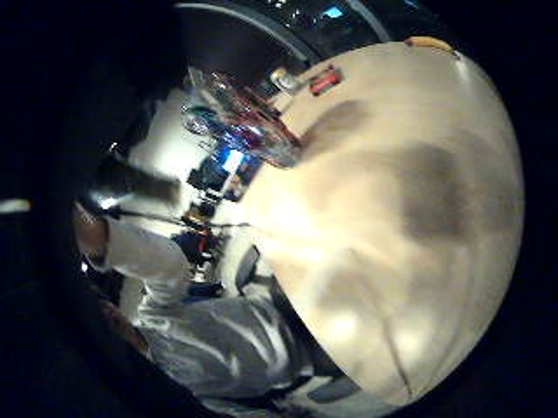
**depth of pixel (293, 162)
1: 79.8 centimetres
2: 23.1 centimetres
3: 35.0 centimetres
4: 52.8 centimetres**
2

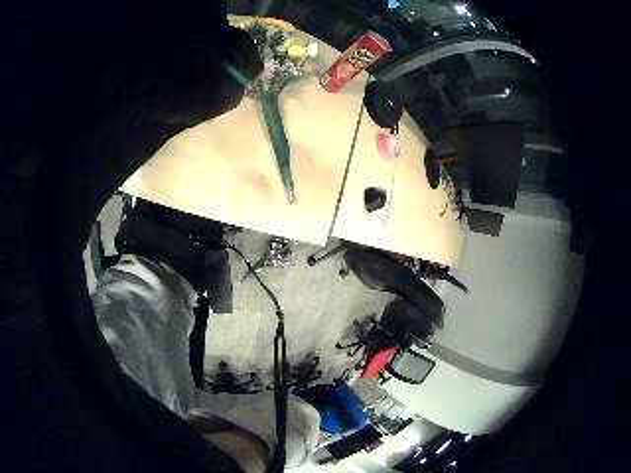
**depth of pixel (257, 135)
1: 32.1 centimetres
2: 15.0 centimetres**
1

